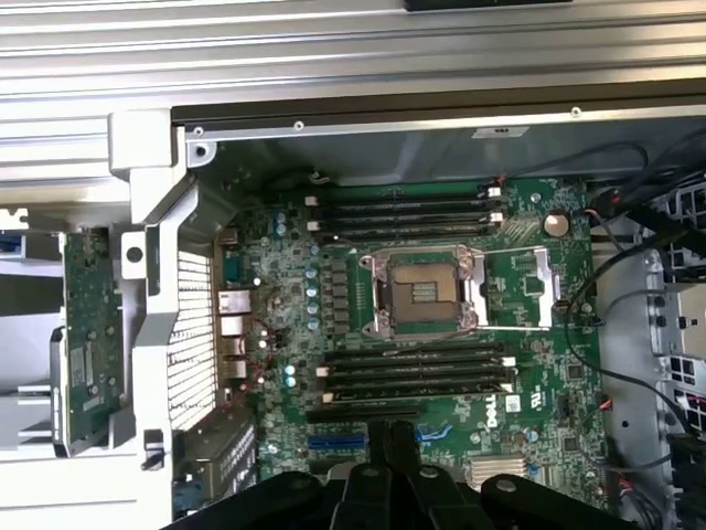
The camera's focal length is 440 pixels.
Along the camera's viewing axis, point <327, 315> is 0.359 m out.
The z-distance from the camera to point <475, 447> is 0.353 m.
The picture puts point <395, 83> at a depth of 0.391 m.
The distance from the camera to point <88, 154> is 0.387 m.
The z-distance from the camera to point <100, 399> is 0.331 m.
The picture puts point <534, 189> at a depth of 0.363 m.
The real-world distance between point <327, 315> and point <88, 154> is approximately 0.260 m.
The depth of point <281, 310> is 0.361 m.
